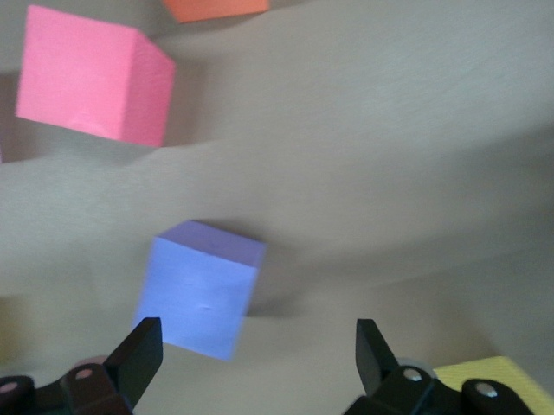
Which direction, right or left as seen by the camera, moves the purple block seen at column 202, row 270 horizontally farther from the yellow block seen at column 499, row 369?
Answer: left
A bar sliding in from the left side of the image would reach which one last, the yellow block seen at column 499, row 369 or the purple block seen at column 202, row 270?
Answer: the yellow block
